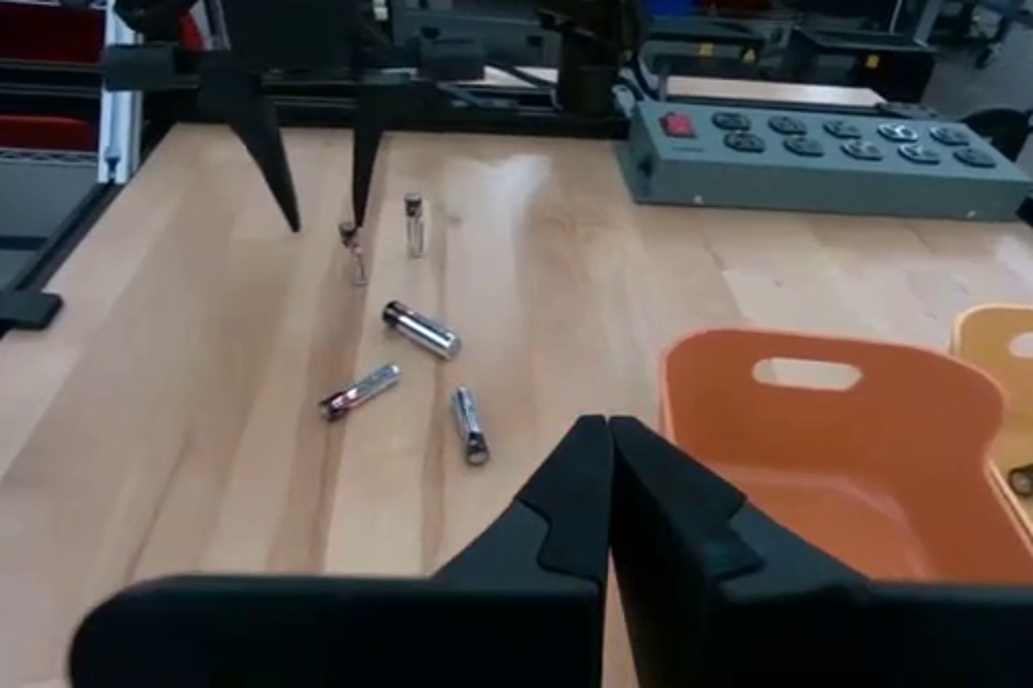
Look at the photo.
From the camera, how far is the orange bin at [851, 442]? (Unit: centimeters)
30.3 cm
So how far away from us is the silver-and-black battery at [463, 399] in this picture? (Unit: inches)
13.1 in
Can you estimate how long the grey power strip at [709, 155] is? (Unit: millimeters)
326 mm
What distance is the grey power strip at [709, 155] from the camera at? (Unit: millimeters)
508 mm
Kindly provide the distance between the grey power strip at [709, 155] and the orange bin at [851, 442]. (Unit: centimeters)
27.5 cm
